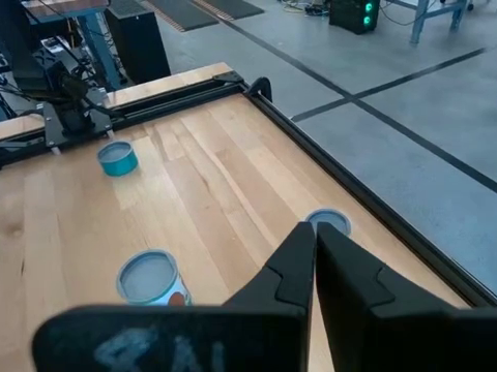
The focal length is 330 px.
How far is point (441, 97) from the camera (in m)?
2.484
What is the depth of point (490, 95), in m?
2.485
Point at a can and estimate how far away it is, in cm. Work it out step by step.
Position in the image: (150, 284)
Edges: (117, 277), (180, 277)
Apparent span = 180 − 117 = 63 px
Real span ≈ 6.8 cm
Distance = focal length × real span / apparent span = 330 × 6.8 / 63 = 35.6 cm
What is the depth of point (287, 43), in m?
3.368
